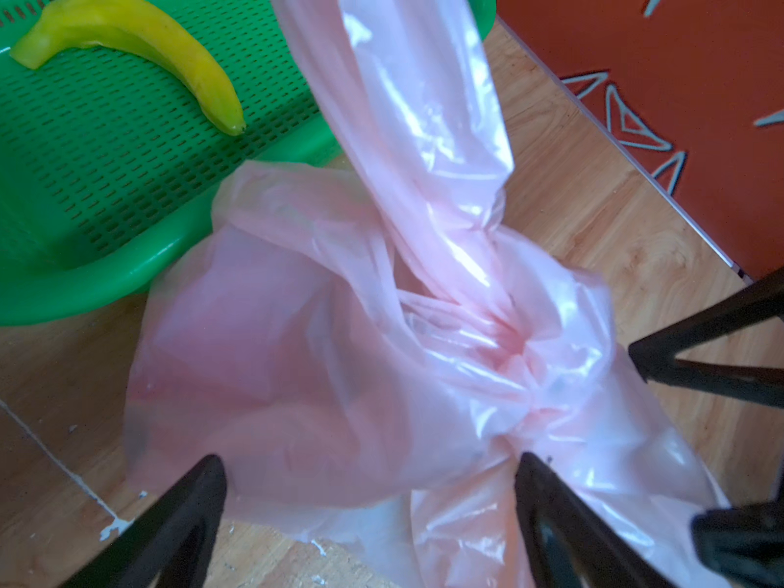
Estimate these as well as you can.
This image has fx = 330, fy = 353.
1. If the gripper moves 5.1 inches in the direction it points, is it still short of the basket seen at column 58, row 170, or not? (yes/no)
Yes.
2. What's the horizontal offset of the basket from the tool tip in this view? Answer in inches.
Best guess: 8.1 inches to the left.
3. How far does the arm still need to advance before the fingertips are even with the curved yellow banana? Answer in inches.
I'd say 8.8 inches.
